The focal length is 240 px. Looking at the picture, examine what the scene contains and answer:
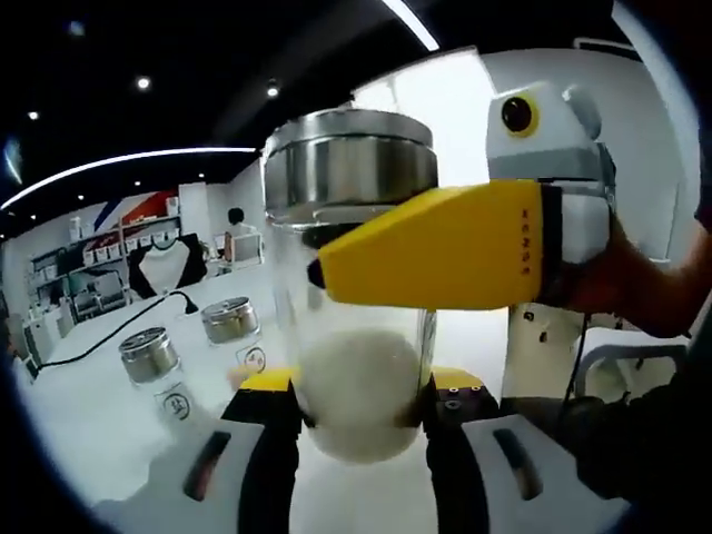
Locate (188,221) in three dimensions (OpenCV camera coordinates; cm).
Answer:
(-366.0, -91.7, 383.6)

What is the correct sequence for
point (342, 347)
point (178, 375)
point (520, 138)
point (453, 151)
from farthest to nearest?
point (453, 151)
point (178, 375)
point (520, 138)
point (342, 347)

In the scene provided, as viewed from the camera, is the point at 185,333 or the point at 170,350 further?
the point at 185,333

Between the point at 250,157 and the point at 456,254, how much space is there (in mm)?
5061

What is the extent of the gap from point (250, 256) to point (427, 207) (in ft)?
8.842

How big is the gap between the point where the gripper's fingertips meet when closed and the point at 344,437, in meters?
0.053

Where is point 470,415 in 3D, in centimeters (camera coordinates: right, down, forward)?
(3.8, 5.3, 6.4)

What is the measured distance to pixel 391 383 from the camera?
7.1 cm

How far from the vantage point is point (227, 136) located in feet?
10.344

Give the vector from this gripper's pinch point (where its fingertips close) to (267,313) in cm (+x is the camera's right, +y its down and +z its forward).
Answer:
(-18.6, 4.3, 30.4)

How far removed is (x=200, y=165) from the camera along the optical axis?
3807 mm

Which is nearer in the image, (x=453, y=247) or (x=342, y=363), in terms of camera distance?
(x=453, y=247)

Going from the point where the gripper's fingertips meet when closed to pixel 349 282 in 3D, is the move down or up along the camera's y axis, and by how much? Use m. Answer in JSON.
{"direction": "up", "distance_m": 0.047}

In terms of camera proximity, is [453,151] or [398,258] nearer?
[398,258]

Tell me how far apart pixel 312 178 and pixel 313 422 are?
0.303 feet

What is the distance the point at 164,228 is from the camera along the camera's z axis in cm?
337.9

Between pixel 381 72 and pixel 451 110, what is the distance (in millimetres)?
1092

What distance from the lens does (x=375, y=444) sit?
75 millimetres

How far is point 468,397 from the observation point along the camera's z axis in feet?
0.245

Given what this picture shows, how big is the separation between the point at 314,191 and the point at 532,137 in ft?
0.410

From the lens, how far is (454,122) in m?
1.629

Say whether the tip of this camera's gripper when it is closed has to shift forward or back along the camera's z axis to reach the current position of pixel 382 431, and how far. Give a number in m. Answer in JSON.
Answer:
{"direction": "back", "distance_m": 0.050}

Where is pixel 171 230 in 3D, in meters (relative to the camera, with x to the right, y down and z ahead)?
(-3.883, -0.707, 3.528)

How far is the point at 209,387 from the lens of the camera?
0.205m

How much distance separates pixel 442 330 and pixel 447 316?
4.8cm

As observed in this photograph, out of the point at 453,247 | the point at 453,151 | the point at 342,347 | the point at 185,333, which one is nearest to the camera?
the point at 453,247

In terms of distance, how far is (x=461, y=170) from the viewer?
1732 mm
